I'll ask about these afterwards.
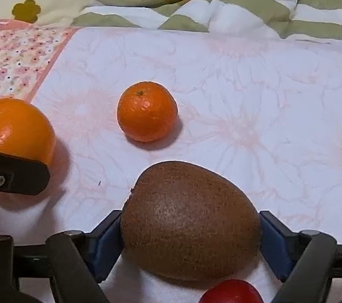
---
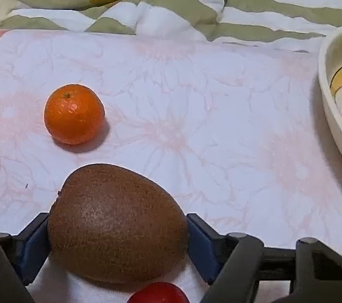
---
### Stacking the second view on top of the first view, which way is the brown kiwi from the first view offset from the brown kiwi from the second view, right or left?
Right

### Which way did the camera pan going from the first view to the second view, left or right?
Right

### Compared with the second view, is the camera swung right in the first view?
No

